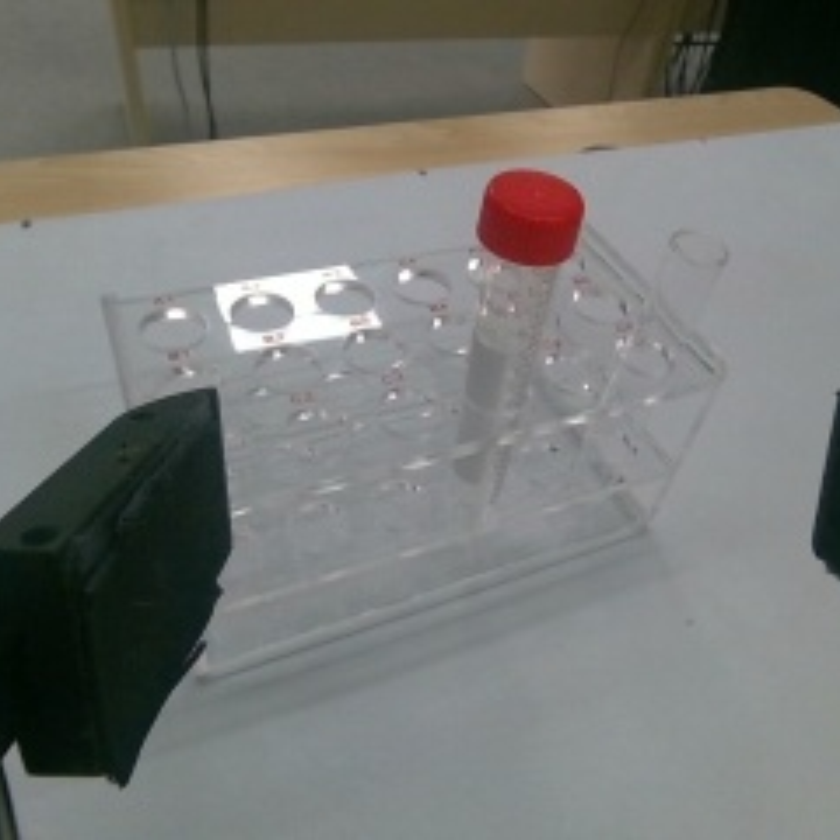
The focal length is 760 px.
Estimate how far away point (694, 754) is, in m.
0.21
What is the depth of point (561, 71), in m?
2.07
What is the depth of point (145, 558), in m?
0.07
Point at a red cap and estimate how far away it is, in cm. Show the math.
Position in the image: (530, 222)
Endpoints: (485, 208), (580, 229)
Apparent size = √((580 − 485)² + (229 − 208)²) = 97 px
Actual size ≈ 2.0 cm
Depth = focal length × actual size ÷ apparent size = 760 × 2.0 ÷ 97 = 15.7 cm
